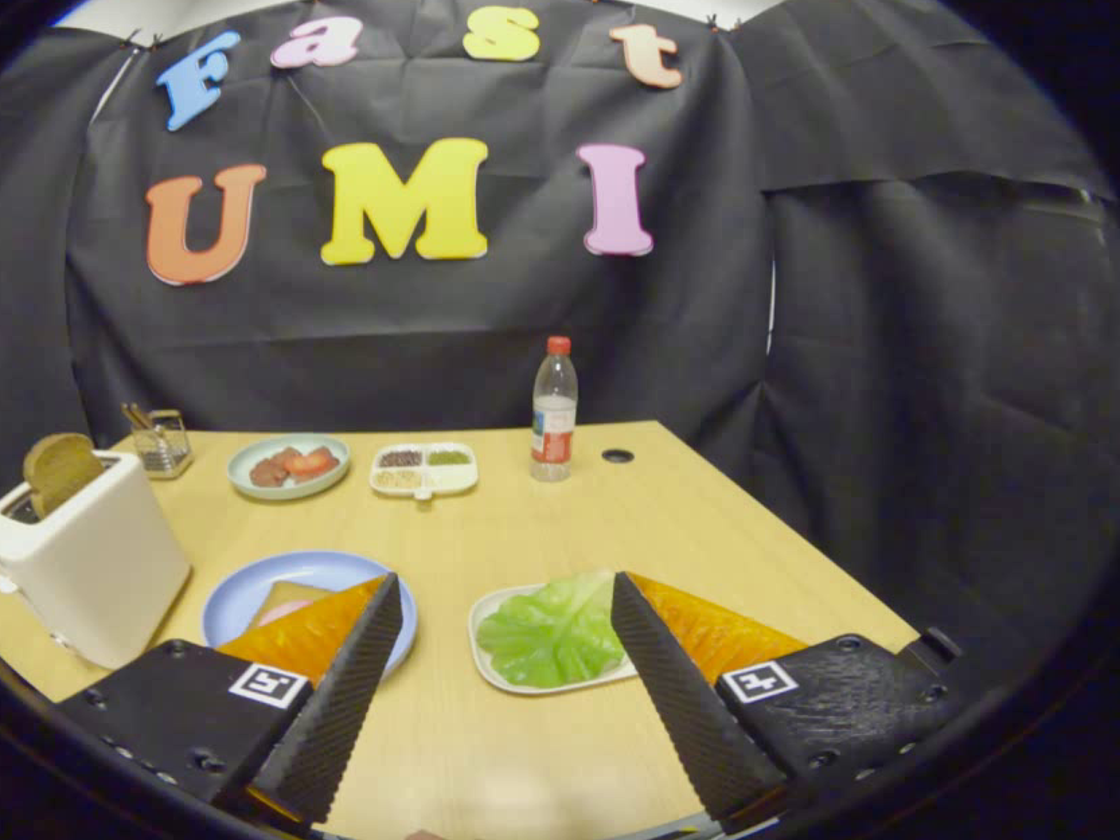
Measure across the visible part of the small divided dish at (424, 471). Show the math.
Physical size ~ 15.9 cm
Opposite edges: (370, 474), (476, 468)
Apparent size = sqrt((476 - 370)**2 + (474 - 468)**2) = 106 px
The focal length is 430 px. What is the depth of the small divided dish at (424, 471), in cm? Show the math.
Distance = focal length * physical size / apparent size = 430 * 15.9 / 106 = 64.5 cm
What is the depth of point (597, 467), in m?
0.672
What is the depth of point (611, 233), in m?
0.884
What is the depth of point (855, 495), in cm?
70.0
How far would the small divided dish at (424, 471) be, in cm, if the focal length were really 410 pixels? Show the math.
Distance = focal length * physical size / apparent size = 410 * 15.9 / 106 = 61.5 cm
